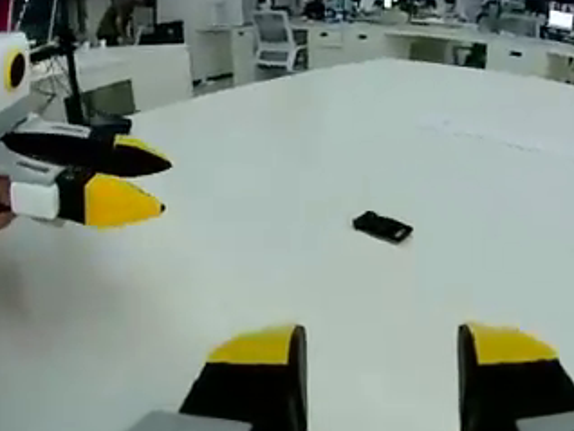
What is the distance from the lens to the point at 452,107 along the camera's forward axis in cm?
55.4

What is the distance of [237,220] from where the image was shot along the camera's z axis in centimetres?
31.0

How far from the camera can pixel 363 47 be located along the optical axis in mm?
2537

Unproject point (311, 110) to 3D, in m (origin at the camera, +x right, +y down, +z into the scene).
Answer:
(0.035, -0.161, 0.578)

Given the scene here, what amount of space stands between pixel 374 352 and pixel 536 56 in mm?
2114

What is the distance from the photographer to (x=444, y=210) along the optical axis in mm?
291

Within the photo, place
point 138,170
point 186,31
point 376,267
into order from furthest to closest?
point 186,31 → point 138,170 → point 376,267

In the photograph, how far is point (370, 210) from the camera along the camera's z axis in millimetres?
303

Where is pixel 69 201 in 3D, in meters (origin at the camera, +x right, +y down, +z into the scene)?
(-0.130, -0.004, 0.201)

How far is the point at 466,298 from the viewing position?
0.671ft

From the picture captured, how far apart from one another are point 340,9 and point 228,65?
153.1 centimetres

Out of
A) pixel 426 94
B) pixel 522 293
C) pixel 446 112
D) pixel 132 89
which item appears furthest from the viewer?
pixel 132 89

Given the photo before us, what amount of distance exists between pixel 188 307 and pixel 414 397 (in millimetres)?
138

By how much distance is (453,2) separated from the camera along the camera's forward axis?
3966 mm

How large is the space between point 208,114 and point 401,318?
49.9 centimetres

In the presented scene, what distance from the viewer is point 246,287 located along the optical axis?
0.784ft

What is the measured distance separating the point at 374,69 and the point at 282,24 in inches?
93.47

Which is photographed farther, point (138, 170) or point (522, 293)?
point (138, 170)

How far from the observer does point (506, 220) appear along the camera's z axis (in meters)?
0.264

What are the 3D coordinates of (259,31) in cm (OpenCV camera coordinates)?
(-31.4, -160.6, 314.9)

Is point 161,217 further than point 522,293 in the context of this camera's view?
Yes

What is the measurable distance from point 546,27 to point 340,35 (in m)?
2.236

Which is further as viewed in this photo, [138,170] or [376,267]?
[138,170]
